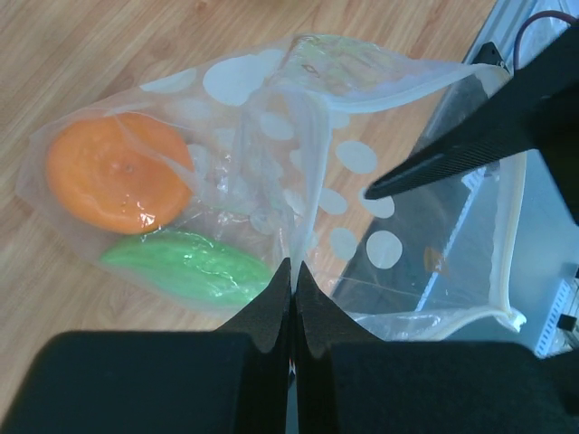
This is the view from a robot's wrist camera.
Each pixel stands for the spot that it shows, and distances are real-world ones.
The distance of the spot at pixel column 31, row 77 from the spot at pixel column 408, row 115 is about 360 mm.
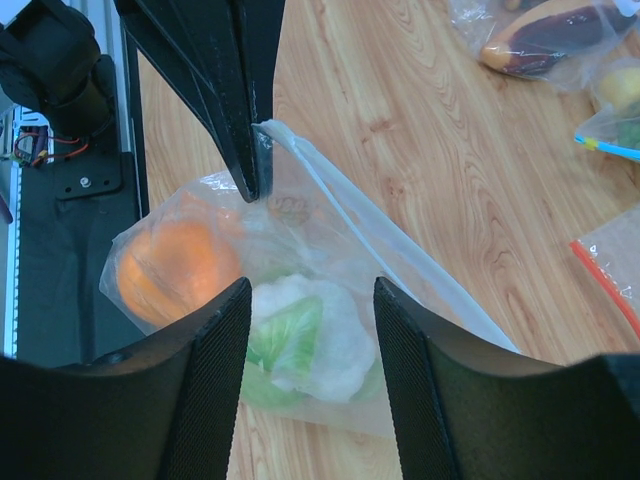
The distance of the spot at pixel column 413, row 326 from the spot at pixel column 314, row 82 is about 458 mm.
